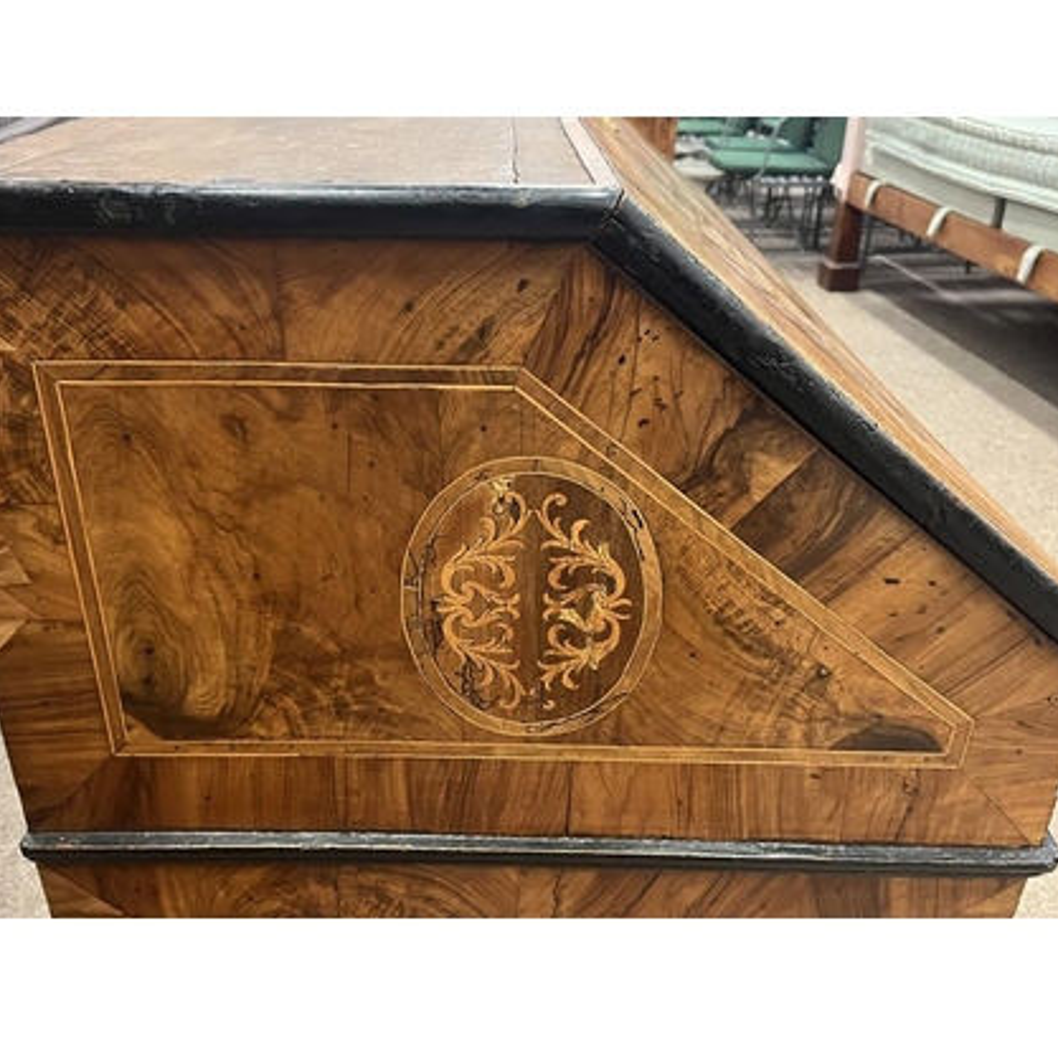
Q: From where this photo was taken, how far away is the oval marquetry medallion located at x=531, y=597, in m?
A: ~0.719 meters
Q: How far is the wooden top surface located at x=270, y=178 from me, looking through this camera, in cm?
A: ~64.5 centimeters
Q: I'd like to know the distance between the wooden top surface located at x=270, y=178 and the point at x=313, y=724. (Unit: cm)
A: ~28.5 centimeters
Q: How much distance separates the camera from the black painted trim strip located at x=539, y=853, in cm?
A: ~77.5 centimeters
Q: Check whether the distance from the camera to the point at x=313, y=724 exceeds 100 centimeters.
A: no
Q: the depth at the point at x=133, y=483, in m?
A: ~0.697 meters
